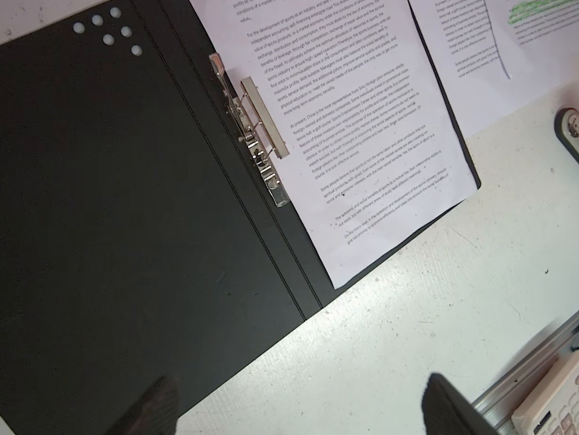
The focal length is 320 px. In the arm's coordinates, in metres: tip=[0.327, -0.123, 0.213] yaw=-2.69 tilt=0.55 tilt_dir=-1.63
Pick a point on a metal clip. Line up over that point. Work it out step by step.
Metal clip: pixel (260, 151)
Where the gripper would land: (228, 280)
Gap right in the image ≈ 0.029 m
Gap up in the image ≈ 0.109 m
Image right, in the arm's axes = (cos(yaw), sin(yaw)) = (cos(-2.69), sin(-2.69)) = (-0.900, -0.436)
Image up, in the arm's axes = (-sin(yaw), cos(yaw)) = (0.436, -0.900)
Move = gap right × image right + gap up × image up = 0.029 × (-0.900, -0.436) + 0.109 × (0.436, -0.900) = (0.021, -0.111) m
Goal = tip + move = (0.327, -0.123) + (0.021, -0.111) = (0.348, -0.234) m
Distance to move = √(0.021² + (-0.111)²) = 0.113 m
Lined up already (within 0.02 m)? 0.113 ≥ 0.02, so no
